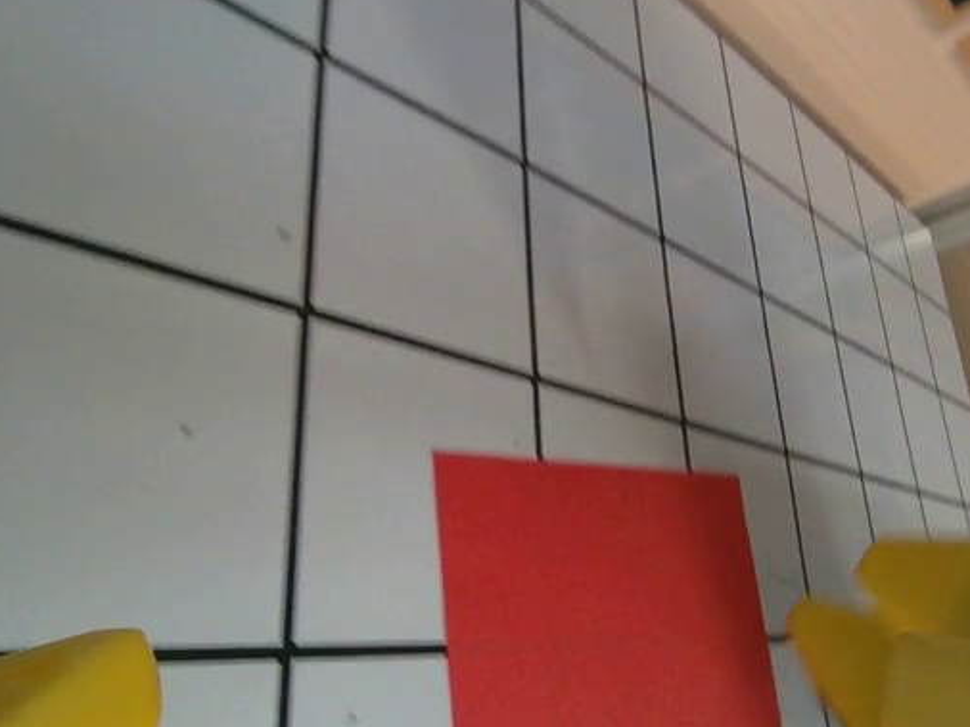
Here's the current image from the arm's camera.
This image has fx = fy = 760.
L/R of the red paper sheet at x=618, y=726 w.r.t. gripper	right
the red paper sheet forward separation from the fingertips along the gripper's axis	12.7 centimeters
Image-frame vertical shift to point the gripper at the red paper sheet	down
